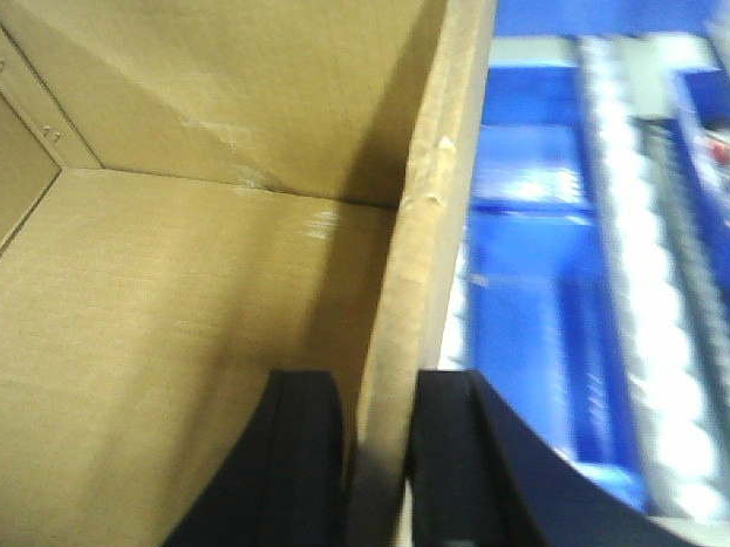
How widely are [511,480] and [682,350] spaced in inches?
13.78

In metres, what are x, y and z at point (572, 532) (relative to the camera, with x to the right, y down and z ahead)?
(0.023, 0.028, 0.065)

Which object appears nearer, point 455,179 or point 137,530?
point 455,179

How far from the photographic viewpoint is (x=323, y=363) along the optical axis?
0.310 m

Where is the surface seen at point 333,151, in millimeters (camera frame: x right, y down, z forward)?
(-18, -70, 329)

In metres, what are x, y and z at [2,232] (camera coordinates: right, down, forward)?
(-0.235, -0.027, 0.378)

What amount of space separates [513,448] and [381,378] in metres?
0.029

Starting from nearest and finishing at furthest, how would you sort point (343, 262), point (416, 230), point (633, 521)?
point (633, 521), point (416, 230), point (343, 262)

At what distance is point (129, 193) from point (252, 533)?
0.365 meters

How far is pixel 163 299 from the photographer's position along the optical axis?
1.123 feet

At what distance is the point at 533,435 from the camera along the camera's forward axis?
8.9 cm

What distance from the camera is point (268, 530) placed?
0.073 meters

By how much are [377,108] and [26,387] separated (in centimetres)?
24.3

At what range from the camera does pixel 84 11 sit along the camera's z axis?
28.5 centimetres

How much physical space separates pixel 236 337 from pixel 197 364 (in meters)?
0.024

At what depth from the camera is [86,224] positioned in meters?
0.383

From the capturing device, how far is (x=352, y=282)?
33.8 cm

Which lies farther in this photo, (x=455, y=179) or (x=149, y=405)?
(x=149, y=405)

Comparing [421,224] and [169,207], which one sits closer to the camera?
[421,224]

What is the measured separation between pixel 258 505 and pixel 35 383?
29.8cm

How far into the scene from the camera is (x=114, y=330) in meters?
0.335

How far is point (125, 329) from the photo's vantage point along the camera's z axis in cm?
33.4

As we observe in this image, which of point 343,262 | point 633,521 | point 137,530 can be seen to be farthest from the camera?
point 343,262
